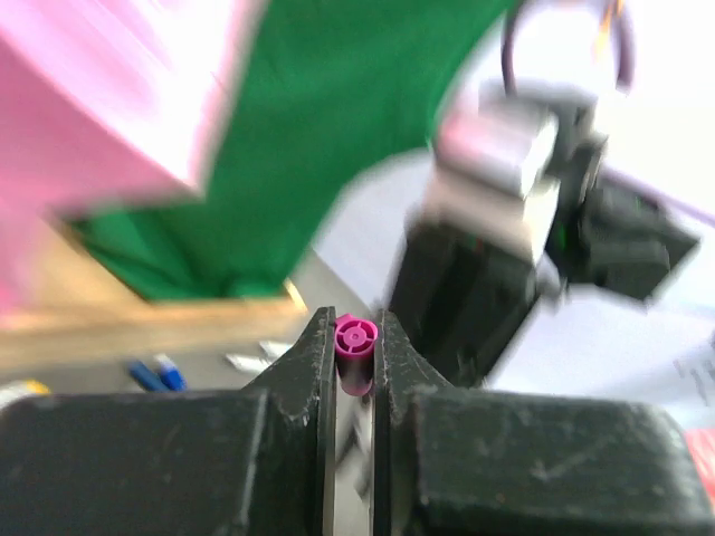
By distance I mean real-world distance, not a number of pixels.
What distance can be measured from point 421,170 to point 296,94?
1.234 ft

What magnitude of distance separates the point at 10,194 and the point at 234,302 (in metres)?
0.317

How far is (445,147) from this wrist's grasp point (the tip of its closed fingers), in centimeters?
8.0

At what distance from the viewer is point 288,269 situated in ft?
1.491

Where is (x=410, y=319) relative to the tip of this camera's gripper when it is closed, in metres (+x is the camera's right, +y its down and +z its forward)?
(0.027, 0.007, 0.059)

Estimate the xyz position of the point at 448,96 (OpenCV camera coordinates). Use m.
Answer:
(0.062, -0.119, 0.300)

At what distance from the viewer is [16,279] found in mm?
226

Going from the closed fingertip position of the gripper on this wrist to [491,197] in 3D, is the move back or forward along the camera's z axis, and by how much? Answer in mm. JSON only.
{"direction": "forward", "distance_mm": 42}

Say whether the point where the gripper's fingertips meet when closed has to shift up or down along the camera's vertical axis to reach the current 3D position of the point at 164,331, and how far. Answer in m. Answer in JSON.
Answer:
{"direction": "down", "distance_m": 0.035}

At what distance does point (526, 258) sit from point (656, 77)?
553mm

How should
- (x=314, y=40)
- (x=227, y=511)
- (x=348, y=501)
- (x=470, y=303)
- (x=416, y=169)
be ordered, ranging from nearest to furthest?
(x=227, y=511)
(x=470, y=303)
(x=314, y=40)
(x=348, y=501)
(x=416, y=169)

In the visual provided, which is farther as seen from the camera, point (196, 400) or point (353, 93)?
point (353, 93)

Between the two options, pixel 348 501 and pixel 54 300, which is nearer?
pixel 54 300

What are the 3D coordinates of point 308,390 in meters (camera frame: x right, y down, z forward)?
(-0.009, 0.022, 0.080)

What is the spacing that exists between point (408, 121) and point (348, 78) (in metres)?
0.053

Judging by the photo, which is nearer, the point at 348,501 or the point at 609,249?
the point at 609,249

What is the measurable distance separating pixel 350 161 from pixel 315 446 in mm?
276

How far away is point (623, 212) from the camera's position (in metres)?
0.258

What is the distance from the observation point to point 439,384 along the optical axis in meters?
0.087

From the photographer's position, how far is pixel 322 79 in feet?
1.029

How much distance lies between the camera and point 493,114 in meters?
0.165

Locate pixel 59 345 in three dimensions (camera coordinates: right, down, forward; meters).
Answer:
(-0.210, 0.054, 0.305)

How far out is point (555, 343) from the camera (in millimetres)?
704

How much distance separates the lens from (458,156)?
17.3 centimetres

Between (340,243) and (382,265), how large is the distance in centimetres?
8.0

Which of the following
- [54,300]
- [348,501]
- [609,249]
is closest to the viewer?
[609,249]

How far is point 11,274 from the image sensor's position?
8.75 inches
